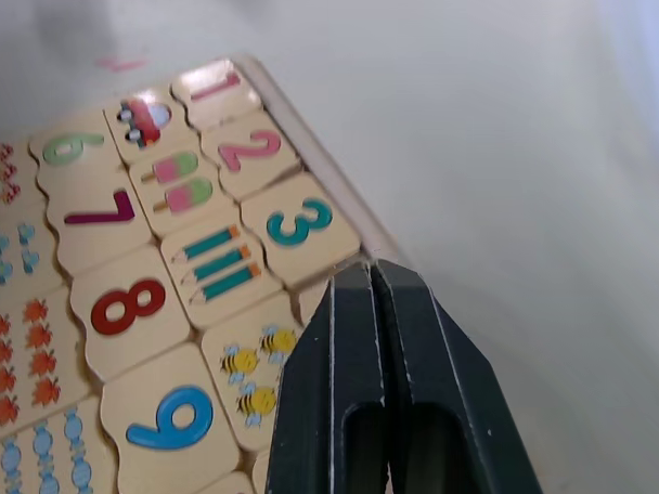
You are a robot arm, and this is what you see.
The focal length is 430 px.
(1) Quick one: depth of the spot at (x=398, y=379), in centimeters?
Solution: It's 6 cm away.
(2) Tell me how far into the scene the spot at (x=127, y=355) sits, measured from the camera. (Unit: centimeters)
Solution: 11 cm from the camera.
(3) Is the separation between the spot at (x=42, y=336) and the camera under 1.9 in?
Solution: no
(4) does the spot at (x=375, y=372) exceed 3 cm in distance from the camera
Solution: yes
